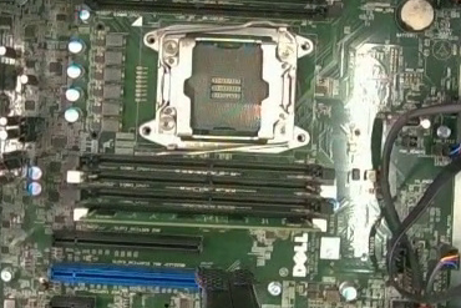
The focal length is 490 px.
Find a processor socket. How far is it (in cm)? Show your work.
Location: (224, 79)
Opposite edges: (157, 86), (294, 90)
Span in the image = sqrt((294 - 157)^2 + (90 - 86)^2) = 137 px
True span: about 8.4 cm
Distance from the camera = focal length * true span / span in the image = 490 * 8.4 / 137 = 30.0 cm
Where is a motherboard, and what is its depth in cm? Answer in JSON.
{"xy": [194, 95], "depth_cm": 30.4}
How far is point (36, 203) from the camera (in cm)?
30.8
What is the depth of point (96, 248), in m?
0.306
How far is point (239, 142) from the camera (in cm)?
30.4
